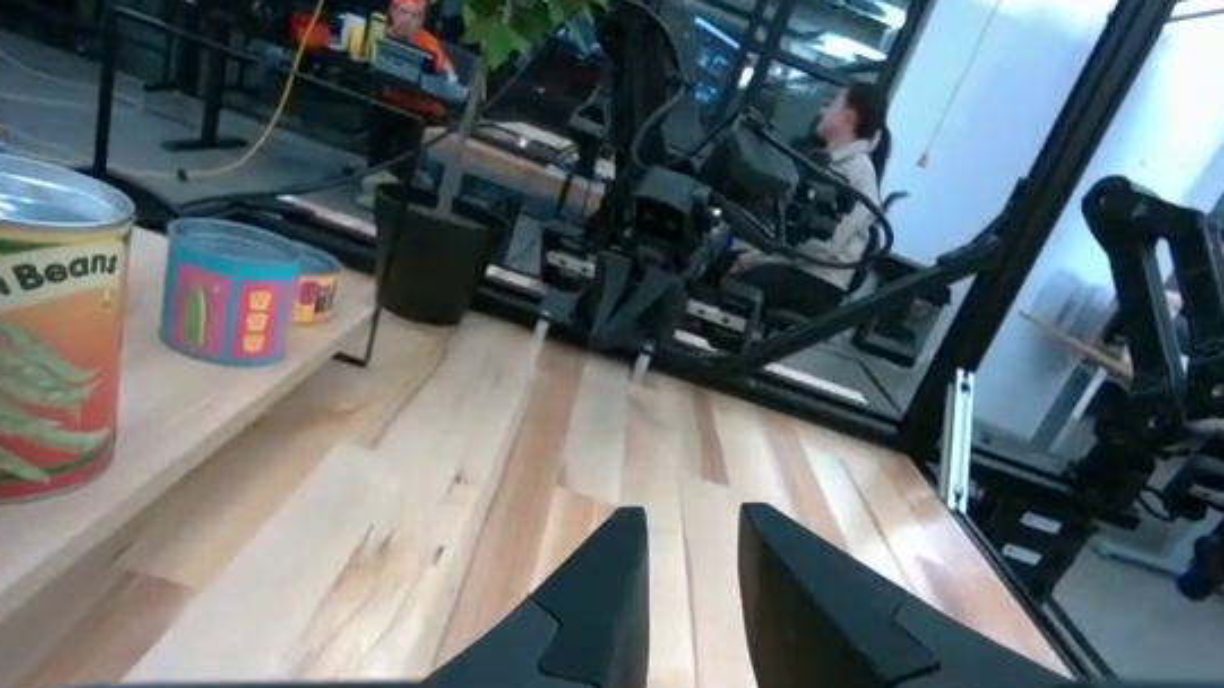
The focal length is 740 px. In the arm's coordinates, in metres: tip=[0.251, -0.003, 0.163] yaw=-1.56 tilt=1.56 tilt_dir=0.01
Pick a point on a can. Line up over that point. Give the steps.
Can: at (16, 225)
Spot straight below the gripper: below the picture
Error right in the picture: about -0.193 m
Error up in the picture: about 0.126 m
Picture right, in the arm's axes = (cos(yaw), sin(yaw)) = (cos(-1.56), sin(-1.56)) = (0.011, -1.000)
Picture up, in the arm's axes = (-sin(yaw), cos(yaw)) = (1.000, 0.011)
Move = error right * picture right + error up * picture up = -0.193 * (0.011, -1.000) + 0.126 * (1.000, 0.011) = (0.124, 0.194) m
Goal = tip + move = (0.251, -0.003) + (0.124, 0.194) = (0.375, 0.191) m
Distance to move = sqrt(0.124^2 + 0.194^2) = 0.230 m
Lined up before moving (within 0.02 m)? 0.230 >= 0.02, so no
